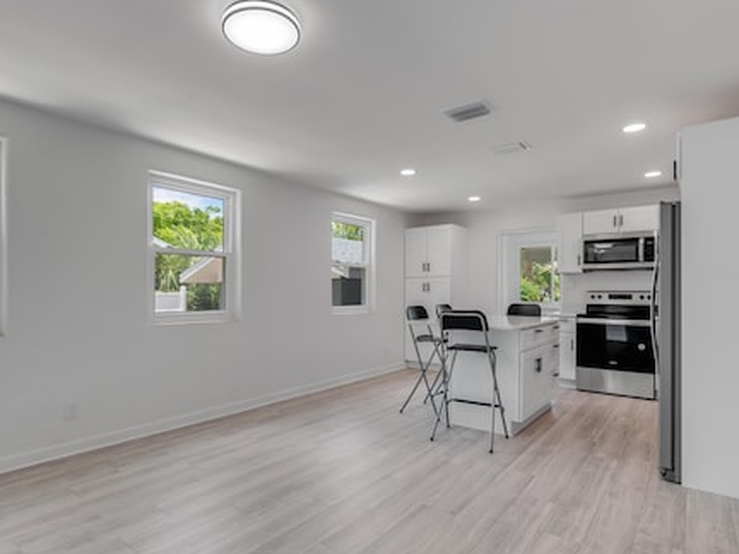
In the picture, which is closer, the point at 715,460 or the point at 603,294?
the point at 715,460

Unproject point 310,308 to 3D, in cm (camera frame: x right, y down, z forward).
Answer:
(-71, 38, 519)

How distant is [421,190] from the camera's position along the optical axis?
5618 millimetres

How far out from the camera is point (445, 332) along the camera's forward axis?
12.7ft

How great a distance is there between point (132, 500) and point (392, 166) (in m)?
3.56

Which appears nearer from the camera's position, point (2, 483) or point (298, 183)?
point (2, 483)

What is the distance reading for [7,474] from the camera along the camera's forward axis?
2.68 meters

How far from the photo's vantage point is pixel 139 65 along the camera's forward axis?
96.6 inches

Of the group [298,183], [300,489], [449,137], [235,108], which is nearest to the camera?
[300,489]

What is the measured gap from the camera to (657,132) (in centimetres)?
365

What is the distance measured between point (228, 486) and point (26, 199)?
234 cm

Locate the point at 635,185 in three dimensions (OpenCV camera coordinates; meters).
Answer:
(3.05, -1.04, 5.41)

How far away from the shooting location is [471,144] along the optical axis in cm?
391

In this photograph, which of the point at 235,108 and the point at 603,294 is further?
the point at 603,294

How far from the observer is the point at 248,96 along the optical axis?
2.86 metres

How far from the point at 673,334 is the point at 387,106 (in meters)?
2.34

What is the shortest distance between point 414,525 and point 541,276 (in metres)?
4.97

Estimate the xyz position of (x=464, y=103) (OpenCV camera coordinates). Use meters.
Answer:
(0.62, -1.14, 3.06)

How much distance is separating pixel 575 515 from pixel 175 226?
3685 mm

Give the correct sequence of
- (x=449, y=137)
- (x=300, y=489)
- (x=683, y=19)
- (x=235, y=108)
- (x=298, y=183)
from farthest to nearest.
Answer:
1. (x=298, y=183)
2. (x=449, y=137)
3. (x=235, y=108)
4. (x=300, y=489)
5. (x=683, y=19)

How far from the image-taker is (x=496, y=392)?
360 centimetres

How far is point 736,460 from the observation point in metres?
2.63

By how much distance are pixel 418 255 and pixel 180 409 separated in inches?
164
